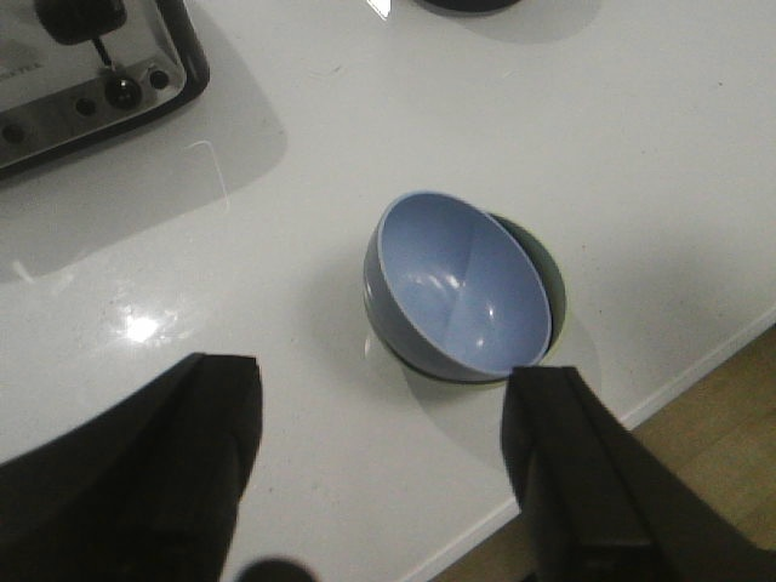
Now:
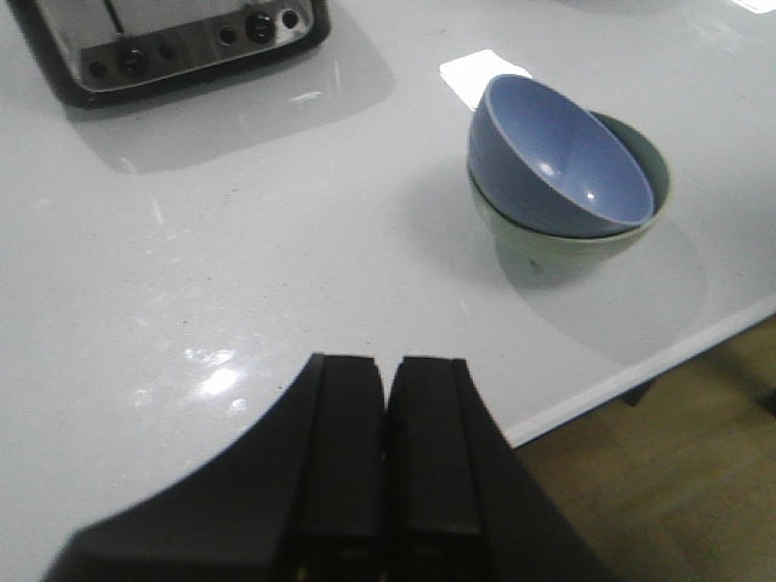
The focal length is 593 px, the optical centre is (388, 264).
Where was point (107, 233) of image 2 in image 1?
out of view
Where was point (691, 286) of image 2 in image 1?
hidden
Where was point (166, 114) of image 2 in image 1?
[26, 198]
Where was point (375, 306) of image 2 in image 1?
[276, 443]
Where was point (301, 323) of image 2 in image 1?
hidden
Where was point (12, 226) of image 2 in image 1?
out of view
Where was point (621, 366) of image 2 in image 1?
hidden
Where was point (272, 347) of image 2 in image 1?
hidden
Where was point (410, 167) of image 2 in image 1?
[307, 259]
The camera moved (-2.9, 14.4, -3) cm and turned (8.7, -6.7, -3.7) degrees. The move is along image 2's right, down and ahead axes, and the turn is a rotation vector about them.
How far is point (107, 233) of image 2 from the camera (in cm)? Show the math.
Same point in image 1: out of view, so can't triangulate
Depth ≈ 46.0 cm
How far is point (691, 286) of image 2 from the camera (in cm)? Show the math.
Same point in image 1: hidden, so can't triangulate
Depth ≈ 40.6 cm
